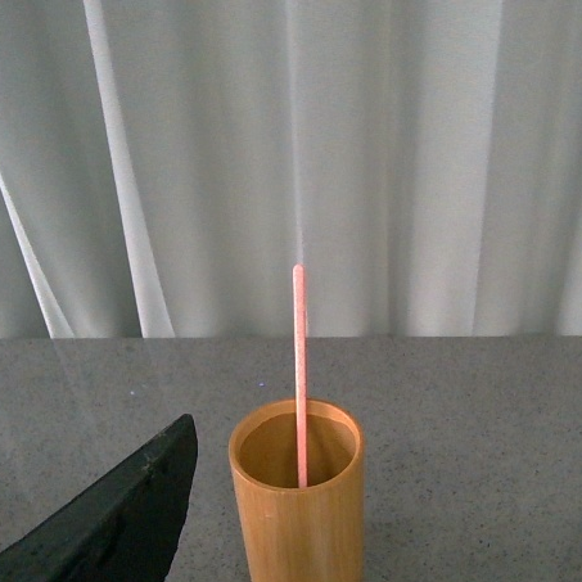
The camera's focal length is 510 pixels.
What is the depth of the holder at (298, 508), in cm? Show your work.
Real size ≈ 7.5 cm
Edge pixels: (238, 507), (362, 507)
Size in pixels = 362 - 238 = 124 px
Distance = focal length × real size / size in pixels = 510 × 7.5 / 124 = 30.8 cm
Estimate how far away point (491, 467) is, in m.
0.463
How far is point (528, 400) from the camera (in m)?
0.547
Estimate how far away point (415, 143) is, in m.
0.552
